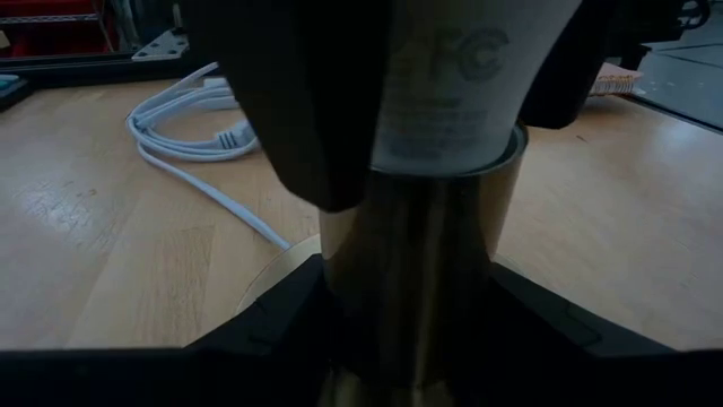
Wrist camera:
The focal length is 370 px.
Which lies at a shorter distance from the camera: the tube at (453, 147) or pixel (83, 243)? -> Pretty sure it's the tube at (453, 147).
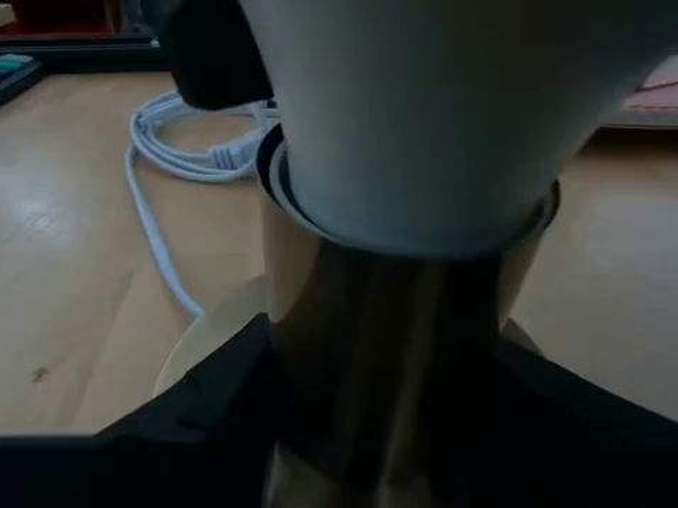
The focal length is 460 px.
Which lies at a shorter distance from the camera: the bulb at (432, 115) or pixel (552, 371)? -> Pretty sure it's the bulb at (432, 115).
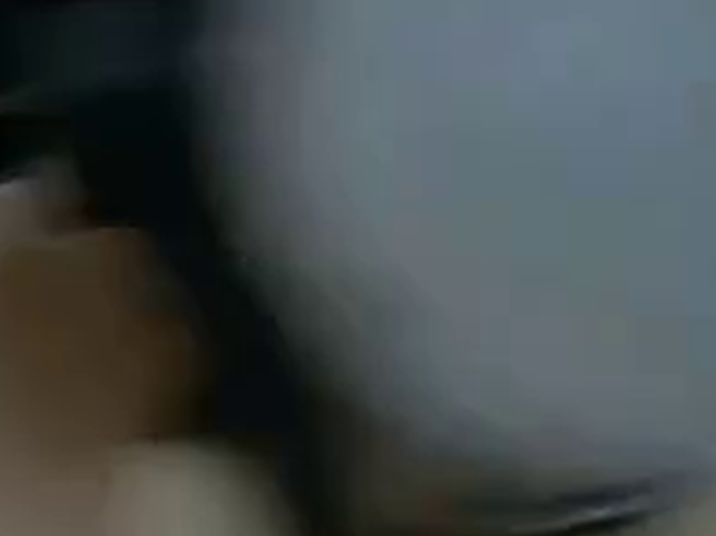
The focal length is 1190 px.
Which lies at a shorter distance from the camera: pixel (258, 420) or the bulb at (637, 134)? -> Pretty sure it's the bulb at (637, 134).
